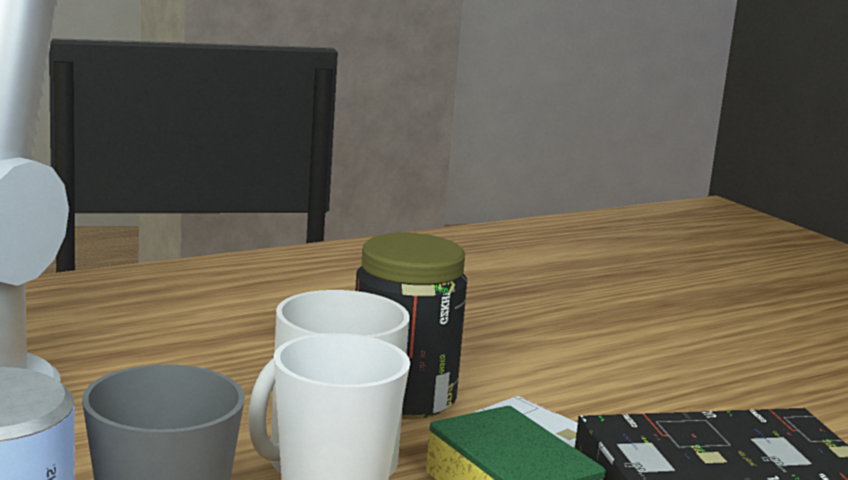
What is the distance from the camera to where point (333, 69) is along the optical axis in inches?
76.48

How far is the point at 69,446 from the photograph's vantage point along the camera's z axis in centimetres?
58.7

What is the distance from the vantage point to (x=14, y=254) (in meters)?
0.73

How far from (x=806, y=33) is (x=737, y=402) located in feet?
1.85

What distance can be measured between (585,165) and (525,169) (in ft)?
0.67

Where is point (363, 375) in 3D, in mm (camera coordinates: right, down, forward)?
(-33, 74, 694)

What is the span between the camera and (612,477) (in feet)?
2.42

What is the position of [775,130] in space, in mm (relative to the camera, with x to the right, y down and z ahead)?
(380, -118, 1382)

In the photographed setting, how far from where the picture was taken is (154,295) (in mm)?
1028

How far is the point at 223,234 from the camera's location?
118.51 inches

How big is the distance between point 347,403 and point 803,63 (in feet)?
2.86

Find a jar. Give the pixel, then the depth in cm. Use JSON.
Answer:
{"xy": [430, 306], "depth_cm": 81.7}

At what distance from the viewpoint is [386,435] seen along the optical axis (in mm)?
654

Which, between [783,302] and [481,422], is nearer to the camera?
[481,422]

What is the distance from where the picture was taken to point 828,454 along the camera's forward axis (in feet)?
2.51

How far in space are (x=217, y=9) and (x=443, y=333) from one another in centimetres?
213.9

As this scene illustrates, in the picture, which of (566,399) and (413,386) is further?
(566,399)

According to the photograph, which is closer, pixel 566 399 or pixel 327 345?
pixel 327 345
